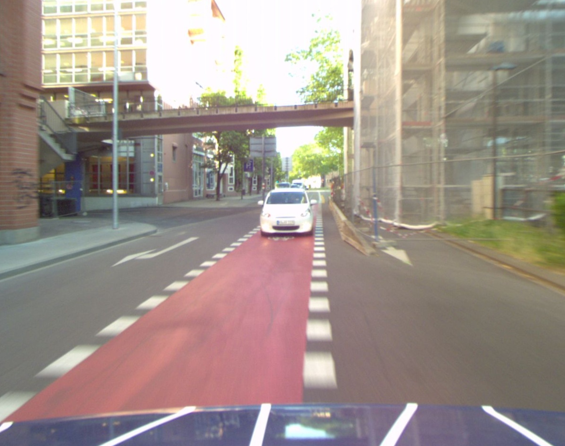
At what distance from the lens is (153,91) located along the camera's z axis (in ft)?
102

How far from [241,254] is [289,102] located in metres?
13.6

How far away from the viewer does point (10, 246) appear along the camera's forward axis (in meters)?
10.8

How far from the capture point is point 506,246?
919cm

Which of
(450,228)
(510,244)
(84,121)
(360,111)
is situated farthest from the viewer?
(84,121)

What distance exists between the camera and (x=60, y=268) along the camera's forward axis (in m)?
9.39

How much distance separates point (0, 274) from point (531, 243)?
34.6ft

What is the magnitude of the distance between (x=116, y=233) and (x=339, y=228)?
7.64 meters

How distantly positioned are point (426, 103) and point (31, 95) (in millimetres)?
12446

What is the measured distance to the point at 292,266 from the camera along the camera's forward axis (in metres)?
9.02

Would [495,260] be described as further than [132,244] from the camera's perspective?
No

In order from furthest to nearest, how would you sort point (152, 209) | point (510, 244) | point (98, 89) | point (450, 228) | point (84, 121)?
point (98, 89) → point (152, 209) → point (84, 121) → point (450, 228) → point (510, 244)

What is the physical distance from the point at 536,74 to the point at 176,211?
2018 centimetres

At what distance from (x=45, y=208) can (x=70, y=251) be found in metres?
15.7

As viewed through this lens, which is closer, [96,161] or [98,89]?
[98,89]

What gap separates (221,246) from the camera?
12300 millimetres

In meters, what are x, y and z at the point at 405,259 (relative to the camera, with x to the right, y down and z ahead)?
(2.64, 0.76, 9.62)

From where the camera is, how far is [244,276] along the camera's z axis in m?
8.21

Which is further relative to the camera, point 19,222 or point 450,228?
point 450,228

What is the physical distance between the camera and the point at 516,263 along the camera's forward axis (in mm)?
8379

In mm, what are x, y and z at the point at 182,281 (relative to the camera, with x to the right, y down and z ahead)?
(-1834, 1050, 7824)

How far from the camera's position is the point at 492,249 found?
9.86m

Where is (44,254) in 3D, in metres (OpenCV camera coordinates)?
(-5.89, 0.74, 10.47)
